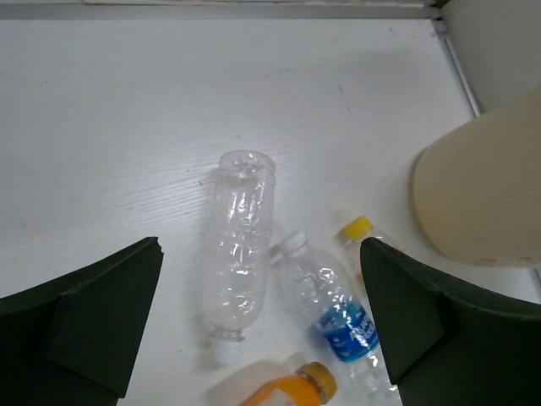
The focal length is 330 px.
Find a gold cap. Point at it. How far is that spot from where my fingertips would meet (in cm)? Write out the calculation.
Where the fingertips would meet: at (259, 243), depth ≈ 14.9 cm
Gold cap: at (359, 227), depth ≈ 40.6 cm
Ahead = object depth - fingertip depth = 40.6 - 14.9 = 25.7 cm
Right of the fingertips ≈ 11.2 cm
Down from the fingertips ≈ 0.8 cm
Straight-line distance = sqrt(ahead^2 + right^2 + down^2) = sqrt(25.7^2 + 11.2^2 + 0.8^2) = 28.0 cm
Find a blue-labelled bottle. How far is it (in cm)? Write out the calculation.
Location: (316, 275)
Opposite edges: (322, 333), (363, 308)
Apparent size = sqrt((363 - 322)^2 + (333 - 308)^2) = 48 px
Real size ≈ 5.3 cm
Distance from the camera = focal length * real size / apparent size = 330 * 5.3 / 48 = 36.4 cm
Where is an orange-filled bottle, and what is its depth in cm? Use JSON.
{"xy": [308, 388], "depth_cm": 33.1}
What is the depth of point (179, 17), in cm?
40.8
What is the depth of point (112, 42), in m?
0.368
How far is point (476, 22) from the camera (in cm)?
61.9
